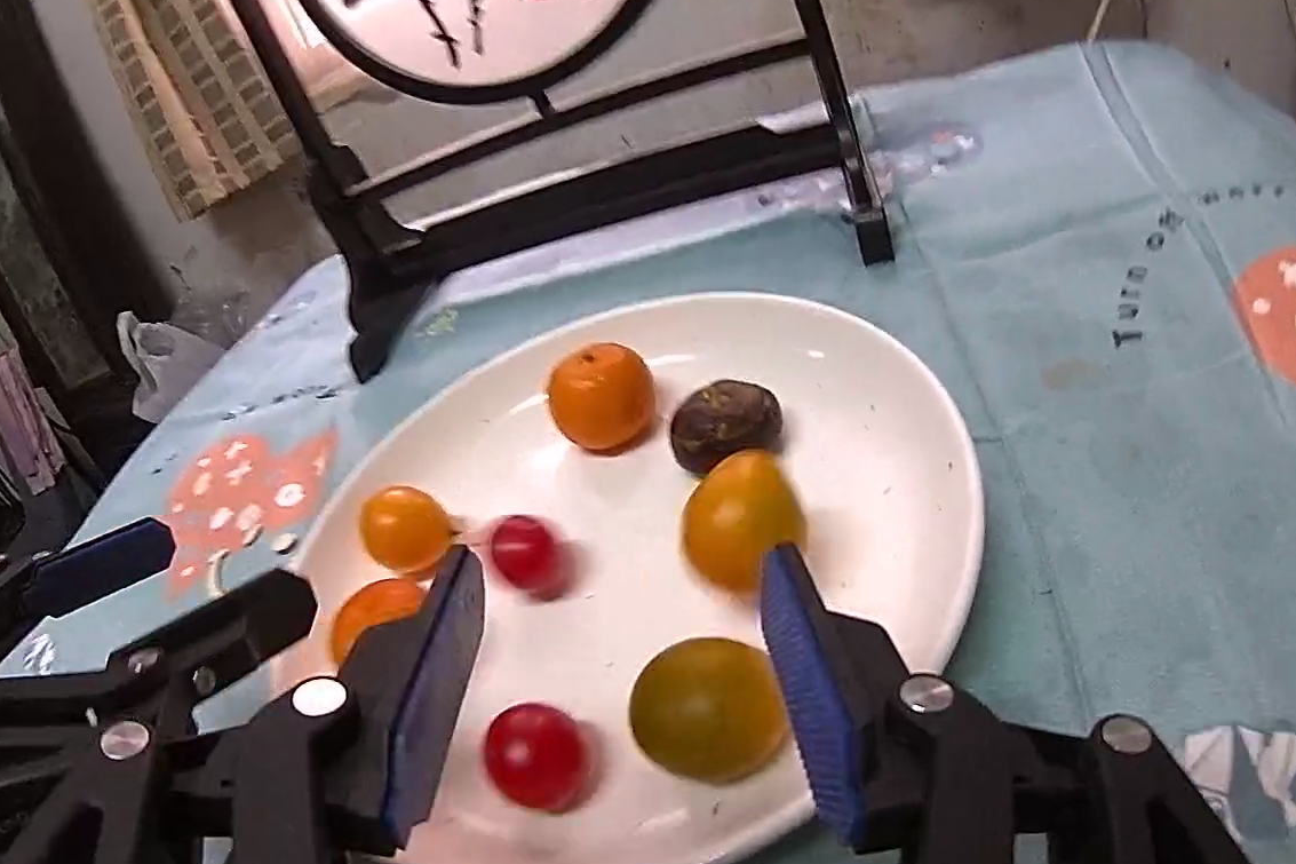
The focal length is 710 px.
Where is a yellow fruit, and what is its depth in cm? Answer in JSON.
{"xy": [740, 512], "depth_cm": 19.7}
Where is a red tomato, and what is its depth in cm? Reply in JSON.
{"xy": [537, 759], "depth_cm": 16.4}
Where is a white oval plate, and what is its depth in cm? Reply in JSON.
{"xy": [880, 459], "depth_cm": 23.2}
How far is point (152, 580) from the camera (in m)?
0.350
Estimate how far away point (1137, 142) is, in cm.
31.1
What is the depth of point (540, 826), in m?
0.170
